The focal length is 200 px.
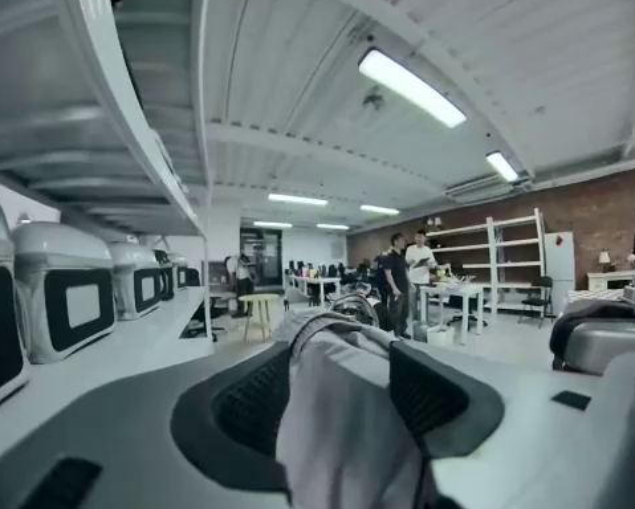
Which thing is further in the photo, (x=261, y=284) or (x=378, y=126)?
(x=261, y=284)

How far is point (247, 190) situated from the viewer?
4.14 metres

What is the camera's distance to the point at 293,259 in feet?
16.11

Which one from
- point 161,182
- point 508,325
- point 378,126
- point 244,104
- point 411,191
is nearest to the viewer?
point 161,182

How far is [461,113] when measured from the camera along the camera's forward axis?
1.29m

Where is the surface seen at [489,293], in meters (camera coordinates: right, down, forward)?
(3.685, 0.896, 3.385)

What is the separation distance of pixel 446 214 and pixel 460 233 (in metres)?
0.71

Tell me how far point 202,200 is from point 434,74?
15.863ft

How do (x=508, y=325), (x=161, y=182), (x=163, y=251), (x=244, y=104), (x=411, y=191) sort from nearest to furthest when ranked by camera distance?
1. (x=161, y=182)
2. (x=163, y=251)
3. (x=244, y=104)
4. (x=508, y=325)
5. (x=411, y=191)

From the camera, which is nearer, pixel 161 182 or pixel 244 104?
pixel 161 182

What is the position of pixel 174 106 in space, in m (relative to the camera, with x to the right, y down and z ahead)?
(-0.619, -0.607, 0.631)

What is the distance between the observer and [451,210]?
14.040ft

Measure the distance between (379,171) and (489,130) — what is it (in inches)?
71.69

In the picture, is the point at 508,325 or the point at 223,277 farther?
the point at 223,277

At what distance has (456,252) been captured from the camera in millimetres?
4068

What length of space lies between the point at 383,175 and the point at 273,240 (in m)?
3.00

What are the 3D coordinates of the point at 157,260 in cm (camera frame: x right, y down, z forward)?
(-77.8, 3.5, 84.5)

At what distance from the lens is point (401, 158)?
9.568 ft

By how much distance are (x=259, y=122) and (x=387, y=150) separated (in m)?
1.89

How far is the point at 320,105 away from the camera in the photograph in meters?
1.86

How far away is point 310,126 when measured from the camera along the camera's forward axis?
7.361 feet

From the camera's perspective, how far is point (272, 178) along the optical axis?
12.185 ft

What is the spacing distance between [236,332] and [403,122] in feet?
12.79
